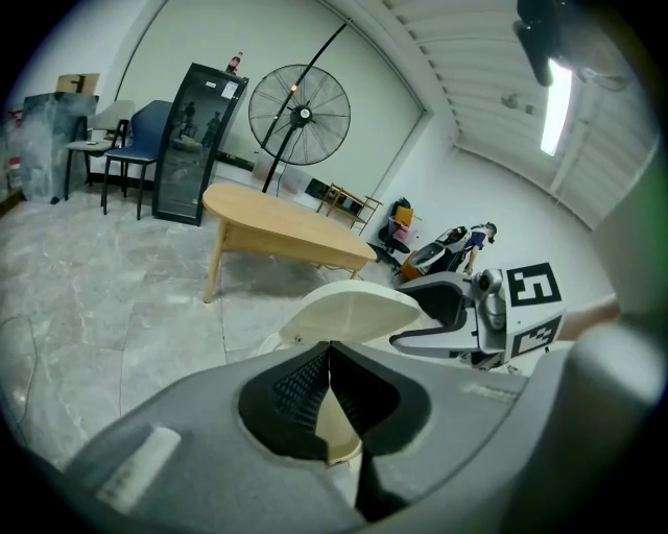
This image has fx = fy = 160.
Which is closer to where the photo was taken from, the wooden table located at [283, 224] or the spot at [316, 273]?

I'd say the wooden table located at [283, 224].

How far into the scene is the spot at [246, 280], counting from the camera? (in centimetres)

88.4 centimetres, roughly.

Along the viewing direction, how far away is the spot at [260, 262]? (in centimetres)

Its depth is about 107.9 centimetres.

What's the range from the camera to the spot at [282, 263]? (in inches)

The camera is 47.5 inches from the spot at [282, 263].

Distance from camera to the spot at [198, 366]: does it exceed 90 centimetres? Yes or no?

no

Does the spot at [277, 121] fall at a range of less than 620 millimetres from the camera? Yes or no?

no

